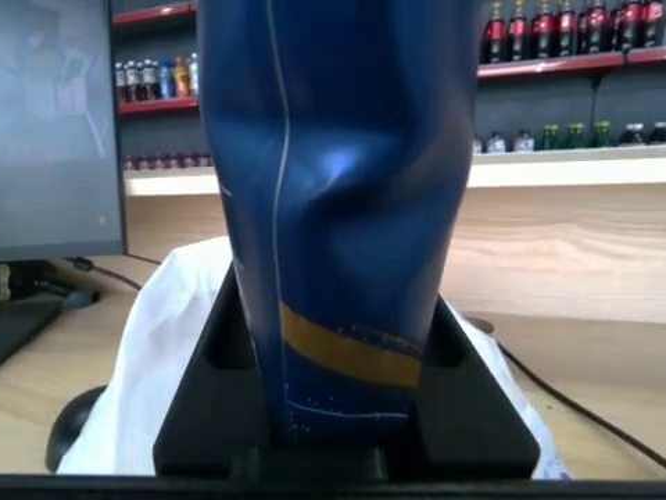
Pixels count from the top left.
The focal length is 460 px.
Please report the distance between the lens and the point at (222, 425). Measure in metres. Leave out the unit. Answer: 0.068
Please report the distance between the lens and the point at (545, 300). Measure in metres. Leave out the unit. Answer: 0.506
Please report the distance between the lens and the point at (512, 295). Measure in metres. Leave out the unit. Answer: 0.511
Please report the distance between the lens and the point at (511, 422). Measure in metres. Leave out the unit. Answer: 0.073
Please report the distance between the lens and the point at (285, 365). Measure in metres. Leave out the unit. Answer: 0.061
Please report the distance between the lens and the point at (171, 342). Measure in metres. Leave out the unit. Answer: 0.313
